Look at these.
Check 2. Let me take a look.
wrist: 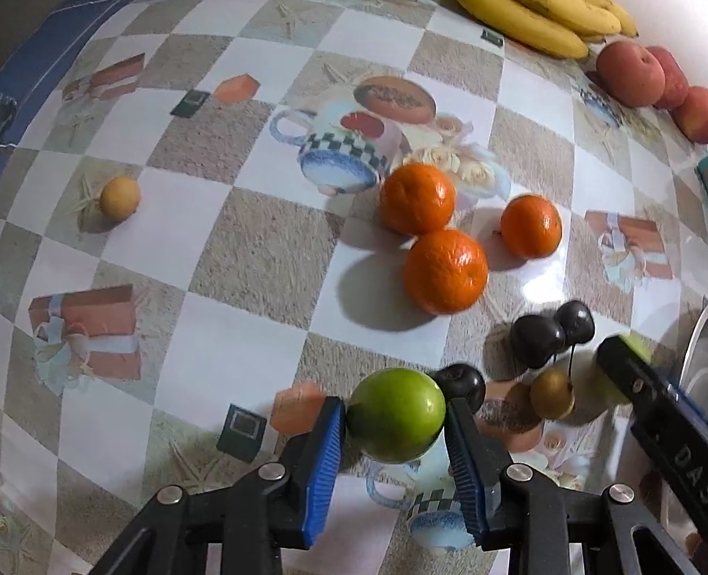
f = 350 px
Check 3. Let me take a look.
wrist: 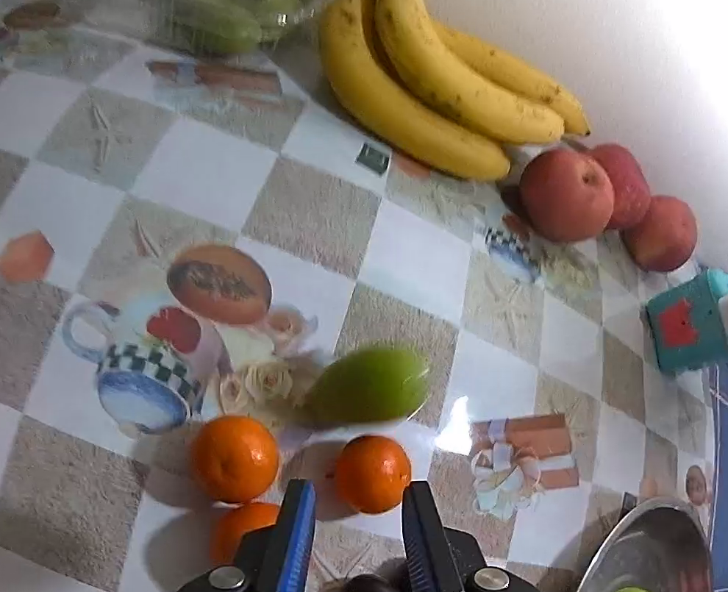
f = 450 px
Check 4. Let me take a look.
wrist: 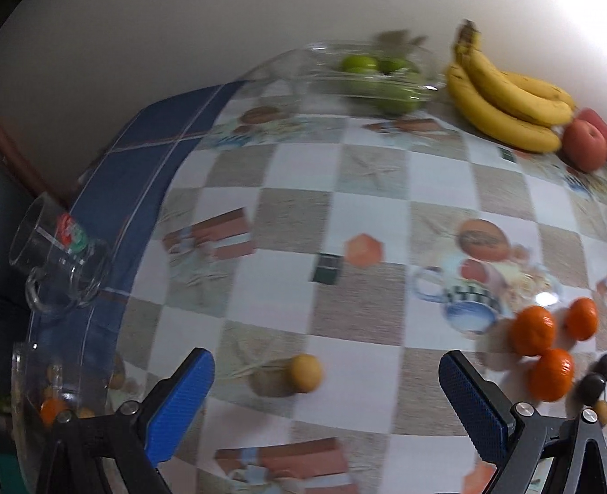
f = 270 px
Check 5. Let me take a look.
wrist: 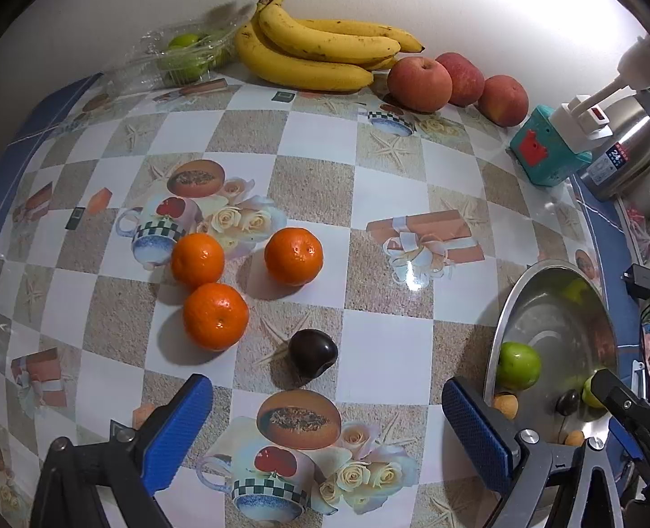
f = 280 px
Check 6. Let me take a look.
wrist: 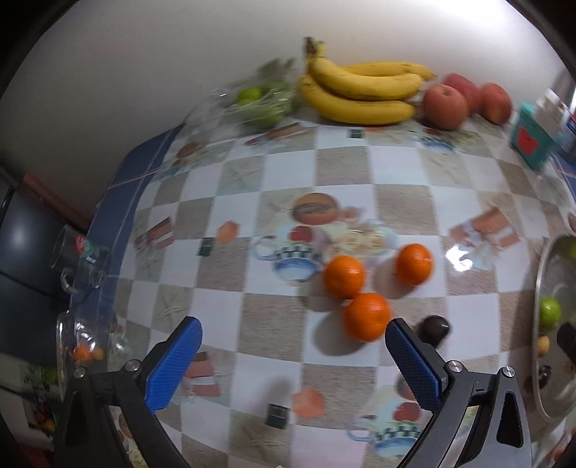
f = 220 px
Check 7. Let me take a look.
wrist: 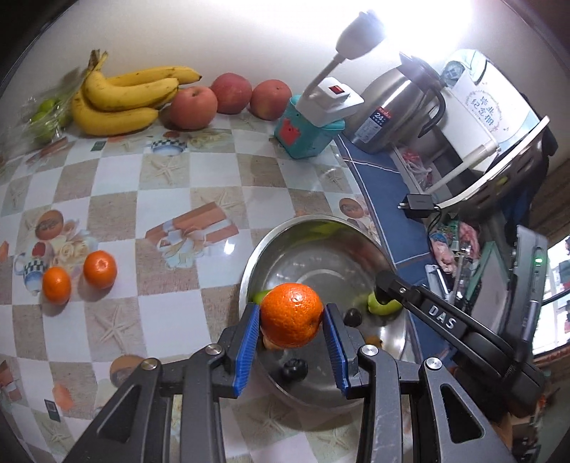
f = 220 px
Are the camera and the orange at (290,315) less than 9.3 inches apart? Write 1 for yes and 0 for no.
1
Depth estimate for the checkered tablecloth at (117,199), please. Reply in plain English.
From the viewpoint of this photo, the checkered tablecloth at (117,199) is 7.5 inches away.
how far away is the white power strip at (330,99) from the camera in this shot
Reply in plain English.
The estimated depth of the white power strip at (330,99) from the camera is 8.4 inches.
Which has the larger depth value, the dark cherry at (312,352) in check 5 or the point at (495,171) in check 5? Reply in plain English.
Given the dark cherry at (312,352) in check 5 and the point at (495,171) in check 5, the farther one from the lens is the point at (495,171) in check 5.
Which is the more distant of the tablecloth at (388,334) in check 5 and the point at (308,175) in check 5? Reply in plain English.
Of the tablecloth at (388,334) in check 5 and the point at (308,175) in check 5, the one sitting further away is the point at (308,175) in check 5.
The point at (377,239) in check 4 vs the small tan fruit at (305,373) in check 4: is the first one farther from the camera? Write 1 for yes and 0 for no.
1
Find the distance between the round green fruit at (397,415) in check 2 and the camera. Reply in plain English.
The round green fruit at (397,415) in check 2 has a depth from the camera of 3.8 inches.
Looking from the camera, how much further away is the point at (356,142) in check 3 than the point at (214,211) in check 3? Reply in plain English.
From the camera, the point at (356,142) in check 3 is more distant than the point at (214,211) in check 3 by 2.3 inches.
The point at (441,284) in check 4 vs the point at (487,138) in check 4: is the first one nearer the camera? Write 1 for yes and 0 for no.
1
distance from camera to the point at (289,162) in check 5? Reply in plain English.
The range from the camera to the point at (289,162) in check 5 is 8.7 inches.
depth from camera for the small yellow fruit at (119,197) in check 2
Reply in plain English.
Seen from the camera, the small yellow fruit at (119,197) in check 2 lies at a depth of 6.0 inches.
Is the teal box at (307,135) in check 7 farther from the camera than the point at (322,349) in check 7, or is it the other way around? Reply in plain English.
Given the teal box at (307,135) in check 7 and the point at (322,349) in check 7, the farther one from the lens is the teal box at (307,135) in check 7.
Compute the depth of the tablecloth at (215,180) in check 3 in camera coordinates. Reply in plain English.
The depth of the tablecloth at (215,180) in check 3 is 9.2 inches.
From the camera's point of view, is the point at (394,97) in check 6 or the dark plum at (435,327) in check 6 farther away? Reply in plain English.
In terms of distance to the camera, between the dark plum at (435,327) in check 6 and the point at (394,97) in check 6 the larger belongs to the point at (394,97) in check 6.
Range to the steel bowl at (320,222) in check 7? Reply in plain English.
The steel bowl at (320,222) in check 7 is at a depth of 10.4 inches.
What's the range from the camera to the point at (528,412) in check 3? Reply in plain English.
The point at (528,412) in check 3 sits 10.3 inches from the camera.
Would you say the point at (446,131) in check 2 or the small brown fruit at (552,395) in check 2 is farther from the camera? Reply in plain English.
Out of the point at (446,131) in check 2 and the small brown fruit at (552,395) in check 2, the one further from the camera is the point at (446,131) in check 2.
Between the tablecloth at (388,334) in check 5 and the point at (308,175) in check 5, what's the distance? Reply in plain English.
The 3D distance between the tablecloth at (388,334) in check 5 and the point at (308,175) in check 5 comes to 5.4 inches.
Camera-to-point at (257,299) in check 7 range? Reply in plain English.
The point at (257,299) in check 7 lies at roughly 7.8 inches from the camera.
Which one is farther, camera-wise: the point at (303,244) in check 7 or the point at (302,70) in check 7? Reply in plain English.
Of the pair the point at (303,244) in check 7 and the point at (302,70) in check 7, the one farther out is the point at (302,70) in check 7.
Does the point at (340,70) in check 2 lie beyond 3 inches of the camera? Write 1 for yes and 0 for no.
1
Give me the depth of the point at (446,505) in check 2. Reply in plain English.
Measured from the camera, the point at (446,505) in check 2 is 5.8 inches away.
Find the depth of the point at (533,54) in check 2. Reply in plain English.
The depth at the point at (533,54) in check 2 is 9.0 inches.
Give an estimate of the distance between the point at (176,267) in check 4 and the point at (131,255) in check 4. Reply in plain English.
The straight-line distance between the point at (176,267) in check 4 and the point at (131,255) in check 4 is 2.9 inches.
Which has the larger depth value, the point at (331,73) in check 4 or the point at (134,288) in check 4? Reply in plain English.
Comparing the point at (331,73) in check 4 with the point at (134,288) in check 4, the object at greater depth is the point at (331,73) in check 4.
